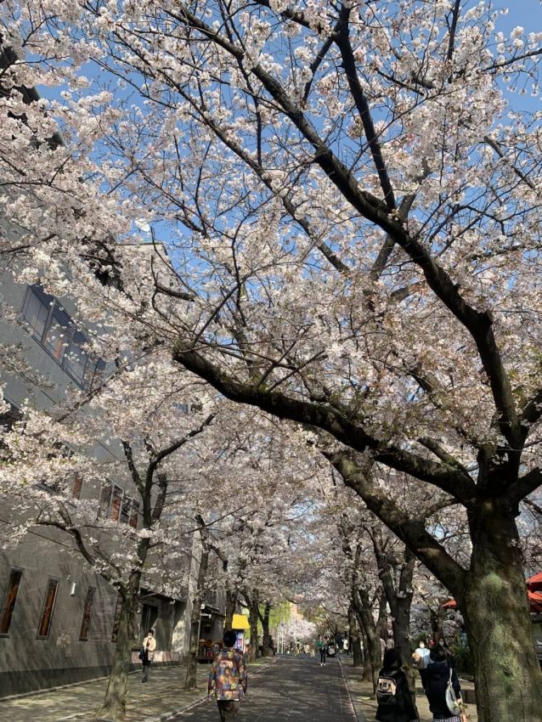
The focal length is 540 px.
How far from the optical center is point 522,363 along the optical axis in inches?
351

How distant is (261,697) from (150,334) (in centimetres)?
1550

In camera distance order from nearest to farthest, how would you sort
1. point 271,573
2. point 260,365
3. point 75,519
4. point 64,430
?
point 260,365
point 64,430
point 75,519
point 271,573

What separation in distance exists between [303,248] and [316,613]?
248ft

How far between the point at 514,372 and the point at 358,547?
14224mm

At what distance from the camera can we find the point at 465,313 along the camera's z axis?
21.0 ft

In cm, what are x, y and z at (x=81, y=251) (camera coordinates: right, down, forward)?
(-257, -148, 735)

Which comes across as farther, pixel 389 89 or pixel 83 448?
pixel 83 448

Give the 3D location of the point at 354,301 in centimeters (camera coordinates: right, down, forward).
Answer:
(121, -87, 782)

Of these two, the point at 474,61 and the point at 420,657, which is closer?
the point at 474,61

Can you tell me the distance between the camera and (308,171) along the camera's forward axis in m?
6.80

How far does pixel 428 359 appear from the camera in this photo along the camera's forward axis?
797 centimetres

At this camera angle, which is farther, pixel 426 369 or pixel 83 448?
pixel 83 448

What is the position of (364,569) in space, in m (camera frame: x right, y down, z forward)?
(4.22, 9.37, 24.30)

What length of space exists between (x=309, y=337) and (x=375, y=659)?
1729cm

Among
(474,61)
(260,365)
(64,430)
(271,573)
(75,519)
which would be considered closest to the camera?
(474,61)

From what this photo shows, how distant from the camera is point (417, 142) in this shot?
22.3 ft

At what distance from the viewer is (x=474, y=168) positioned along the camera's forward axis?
7.64 m

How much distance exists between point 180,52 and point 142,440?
1323 cm

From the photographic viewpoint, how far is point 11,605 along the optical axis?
535 inches

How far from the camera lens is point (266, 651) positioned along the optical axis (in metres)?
50.5

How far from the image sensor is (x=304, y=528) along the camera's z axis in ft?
81.3

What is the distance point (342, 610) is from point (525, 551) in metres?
36.9
